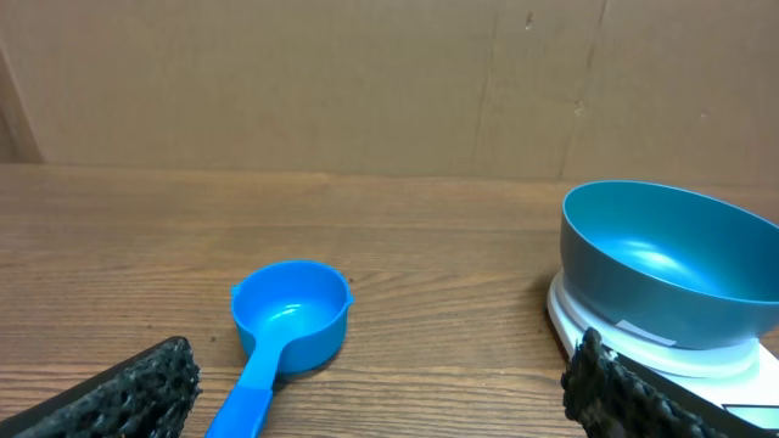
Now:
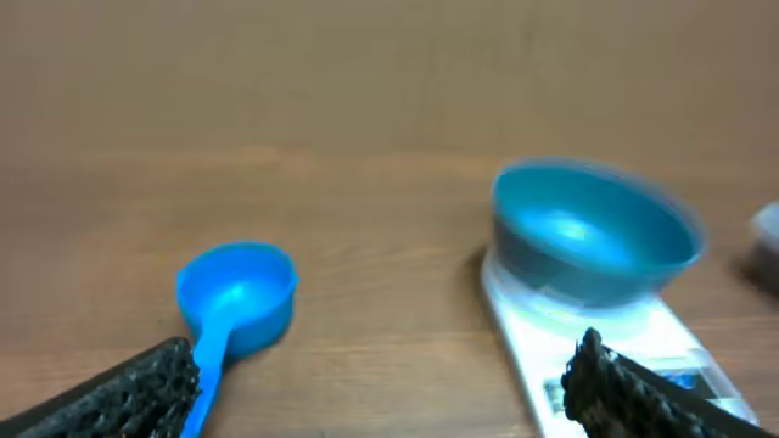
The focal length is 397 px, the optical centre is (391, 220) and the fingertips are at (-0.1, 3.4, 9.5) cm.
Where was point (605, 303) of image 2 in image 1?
[697, 344]
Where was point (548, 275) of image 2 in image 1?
[622, 301]
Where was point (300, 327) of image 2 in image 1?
[352, 352]
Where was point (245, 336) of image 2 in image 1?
[296, 357]
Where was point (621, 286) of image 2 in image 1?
[712, 319]
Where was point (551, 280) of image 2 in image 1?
[628, 308]
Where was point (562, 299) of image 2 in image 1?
[645, 335]
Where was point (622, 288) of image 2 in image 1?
[715, 324]
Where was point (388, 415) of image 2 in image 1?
out of view
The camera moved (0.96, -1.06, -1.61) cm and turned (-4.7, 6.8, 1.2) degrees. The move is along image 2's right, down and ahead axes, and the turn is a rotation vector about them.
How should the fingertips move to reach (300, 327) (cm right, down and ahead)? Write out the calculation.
In image 1: (352, 352)
Lens distortion: small
With the camera's turn undone = (352, 352) rotated by (4.7, -6.8, -1.2) degrees = (308, 320)
Shift in x = 308 - 300 = 8 px, too small to triangulate
Depth: about 33.2 cm
Right of the camera = (x - centre x) * depth / focal length = (300 - 391) * 33.2 / 397 = -7.6 cm
Down from the camera = (y - centre y) * depth / focal length = (327 - 220) * 33.2 / 397 = 8.9 cm
Offset = (right, down, depth) - fingertips = (-7.6, 8.9, 33.2) - (-0.1, 3.4, 9.5) = (-7.5, 5.5, 23.7) cm
Would the fingertips close on that exact spot? no
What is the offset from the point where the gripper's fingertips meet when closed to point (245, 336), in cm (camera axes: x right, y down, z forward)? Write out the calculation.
In image 1: (296, 357)
Lens distortion: small
With the camera's turn undone = (296, 357) rotated by (4.7, -6.8, -1.2) degrees = (250, 328)
Shift in y = 328 - 336 = -8 px, too small to triangulate
Depth: about 28.4 cm
Right of the camera = (x - centre x) * depth / focal length = (245 - 391) * 28.4 / 397 = -10.4 cm
Down from the camera = (y - centre y) * depth / focal length = (336 - 220) * 28.4 / 397 = 8.3 cm
Offset = (right, down, depth) - fingertips = (-10.4, 8.3, 28.4) - (-0.1, 3.4, 9.5) = (-10.3, 4.9, 18.9) cm
Would the fingertips close on that exact spot? no
